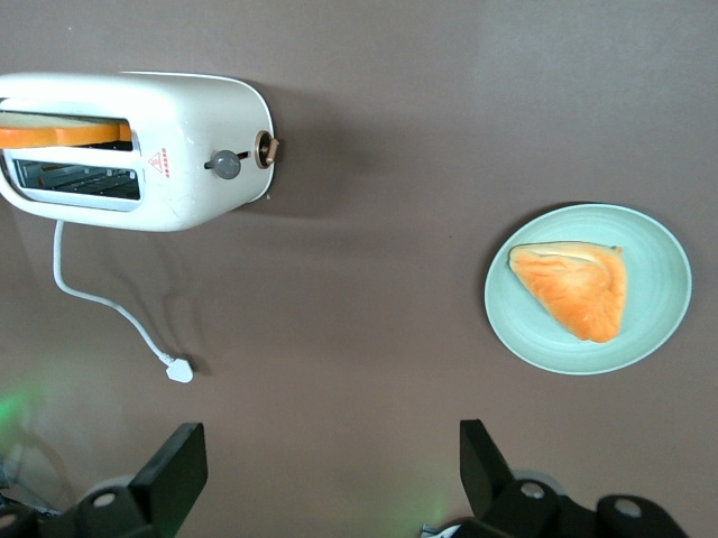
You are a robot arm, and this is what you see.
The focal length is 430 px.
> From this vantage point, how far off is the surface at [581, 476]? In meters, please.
That's 0.568 m.
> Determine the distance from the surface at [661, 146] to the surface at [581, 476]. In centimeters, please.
Approximately 42.5 cm.
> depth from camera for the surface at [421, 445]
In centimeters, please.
60.9 cm or so.
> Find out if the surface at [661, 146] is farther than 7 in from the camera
yes
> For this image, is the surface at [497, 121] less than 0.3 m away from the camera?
no
